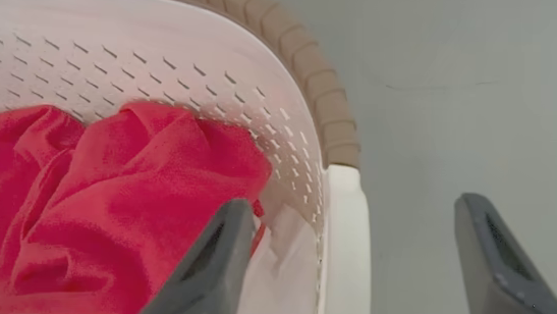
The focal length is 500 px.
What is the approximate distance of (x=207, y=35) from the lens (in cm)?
18.1

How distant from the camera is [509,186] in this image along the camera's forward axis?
290 mm

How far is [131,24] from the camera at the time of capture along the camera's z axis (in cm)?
19.2

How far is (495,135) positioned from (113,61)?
215 millimetres

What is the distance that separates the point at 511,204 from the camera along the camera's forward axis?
28.8 centimetres

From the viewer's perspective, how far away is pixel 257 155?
0.205 metres

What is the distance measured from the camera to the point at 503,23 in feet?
1.040

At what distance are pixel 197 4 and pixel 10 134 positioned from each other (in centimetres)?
13.3

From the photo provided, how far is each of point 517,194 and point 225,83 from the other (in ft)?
0.645

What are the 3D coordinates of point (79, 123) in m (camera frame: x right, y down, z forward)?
(-0.093, -0.015, 0.248)

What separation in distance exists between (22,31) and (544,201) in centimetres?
28.3

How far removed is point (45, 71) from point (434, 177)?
0.650 ft

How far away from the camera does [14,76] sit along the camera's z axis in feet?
0.773

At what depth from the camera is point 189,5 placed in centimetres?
17.4

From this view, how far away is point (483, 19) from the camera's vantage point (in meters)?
0.319

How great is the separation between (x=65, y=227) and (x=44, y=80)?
0.257ft

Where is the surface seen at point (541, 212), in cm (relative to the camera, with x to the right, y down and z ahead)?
(15.8, 3.4, 28.6)

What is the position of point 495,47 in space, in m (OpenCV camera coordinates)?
(0.141, -0.072, 0.313)
